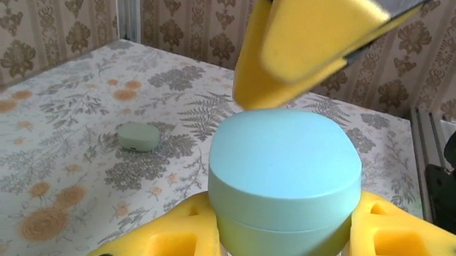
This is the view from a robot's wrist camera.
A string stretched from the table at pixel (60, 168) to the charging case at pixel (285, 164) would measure 0.469 m.
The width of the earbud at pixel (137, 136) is 0.058 m.
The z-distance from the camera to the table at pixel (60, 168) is 0.437 m.
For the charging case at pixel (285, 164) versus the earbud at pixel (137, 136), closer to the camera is the charging case.
